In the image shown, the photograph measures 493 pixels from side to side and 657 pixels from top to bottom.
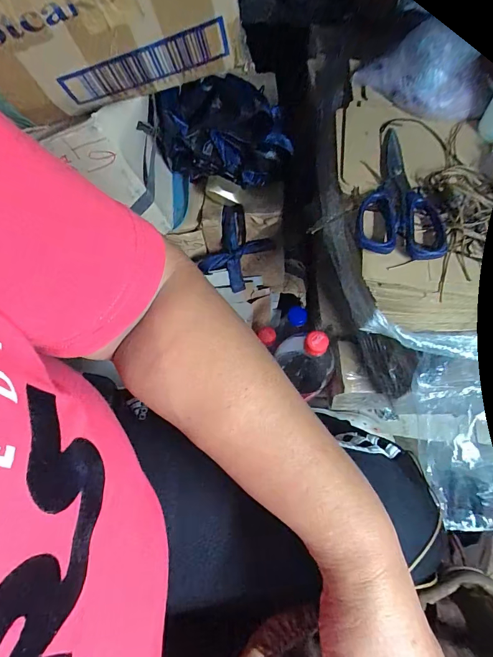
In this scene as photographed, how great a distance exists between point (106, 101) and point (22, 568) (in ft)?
1.319

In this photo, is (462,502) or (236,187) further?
(236,187)

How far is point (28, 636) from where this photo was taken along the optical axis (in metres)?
0.123

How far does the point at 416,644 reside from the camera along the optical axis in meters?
0.176

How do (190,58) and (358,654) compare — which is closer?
(358,654)

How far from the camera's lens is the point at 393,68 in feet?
1.376

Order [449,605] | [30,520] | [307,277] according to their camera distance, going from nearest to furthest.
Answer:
[30,520]
[449,605]
[307,277]

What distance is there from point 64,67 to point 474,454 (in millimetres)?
543

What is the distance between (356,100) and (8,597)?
1.694 feet

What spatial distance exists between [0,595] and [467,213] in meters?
0.421

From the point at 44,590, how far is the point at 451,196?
0.415 m

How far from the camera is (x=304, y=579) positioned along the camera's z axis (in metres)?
0.254

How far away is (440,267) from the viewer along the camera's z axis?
1.087 feet

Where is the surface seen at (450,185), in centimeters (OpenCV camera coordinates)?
(20.5, -14.5, 36.8)

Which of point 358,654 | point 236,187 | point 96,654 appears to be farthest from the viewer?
point 236,187

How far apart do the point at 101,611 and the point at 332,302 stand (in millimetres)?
508

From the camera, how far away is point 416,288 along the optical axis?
0.333 meters

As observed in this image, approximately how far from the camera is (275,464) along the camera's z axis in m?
0.198

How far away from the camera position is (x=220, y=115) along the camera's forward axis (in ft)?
1.403

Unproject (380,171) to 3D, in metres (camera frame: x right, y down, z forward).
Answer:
(0.140, -0.165, 0.384)

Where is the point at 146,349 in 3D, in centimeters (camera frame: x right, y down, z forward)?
(-5.8, 1.2, 21.1)

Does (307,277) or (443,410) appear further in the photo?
(307,277)

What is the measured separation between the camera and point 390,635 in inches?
6.89
